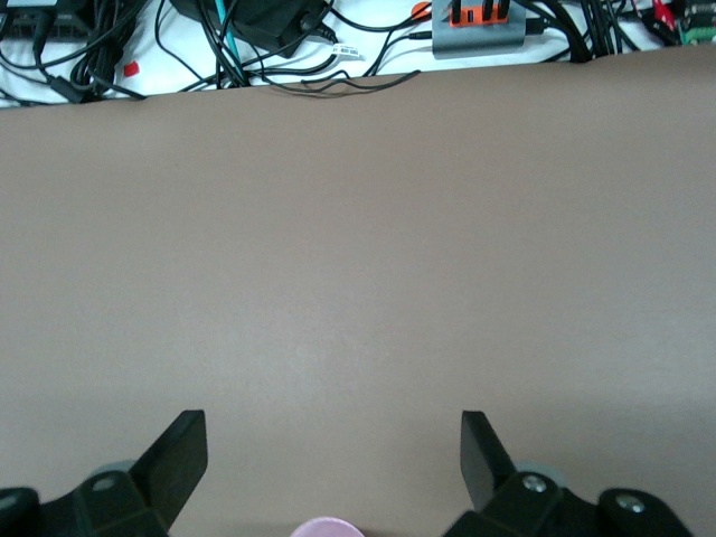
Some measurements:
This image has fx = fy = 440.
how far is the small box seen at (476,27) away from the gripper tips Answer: 43.5 centimetres from the fingertips.
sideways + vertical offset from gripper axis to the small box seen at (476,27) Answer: Shift 12.6 centimetres to the right and 28.8 centimetres up.
